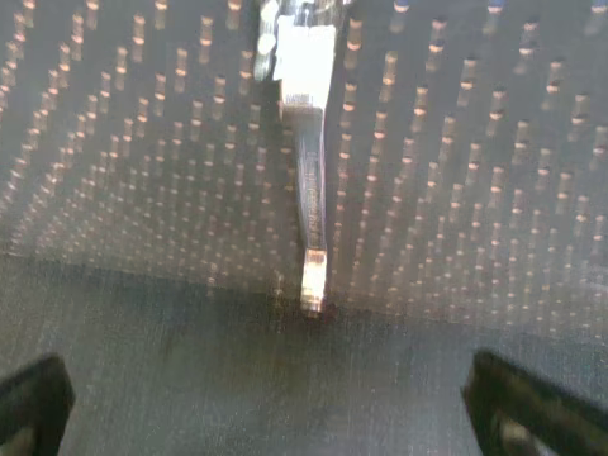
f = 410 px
Input: Need the left-right offset of the pegboard at (90, 152) wrt the fingertips.
Output: Should be 9.7 centimetres to the left.
Input: What forward distance along the gripper's axis separates the fingertips from the pegboard at (90, 152)?
Output: Something like 13.5 centimetres.
